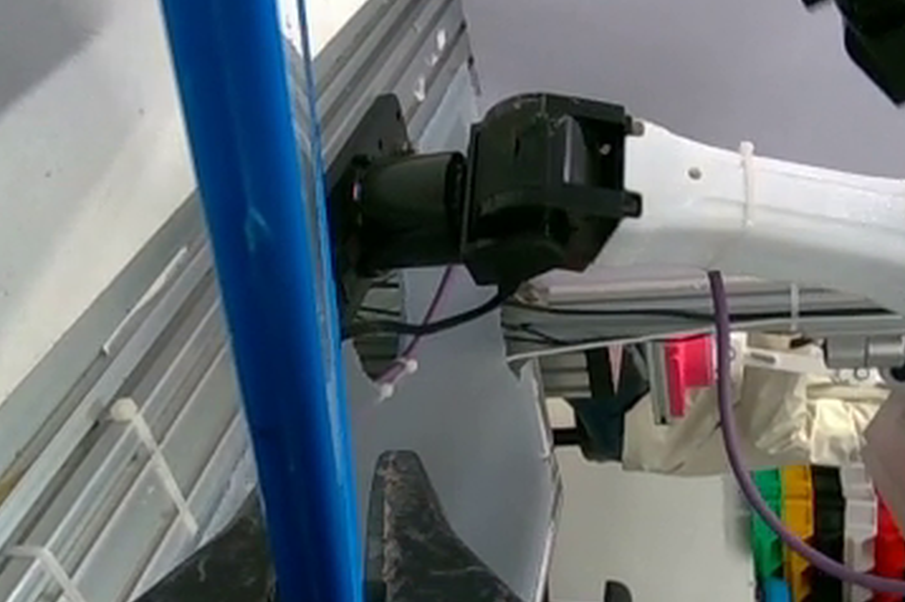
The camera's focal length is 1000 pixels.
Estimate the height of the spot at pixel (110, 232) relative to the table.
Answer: 0.0 cm.
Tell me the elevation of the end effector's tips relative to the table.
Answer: 16.0 cm.
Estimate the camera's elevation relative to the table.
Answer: 21.6 cm.
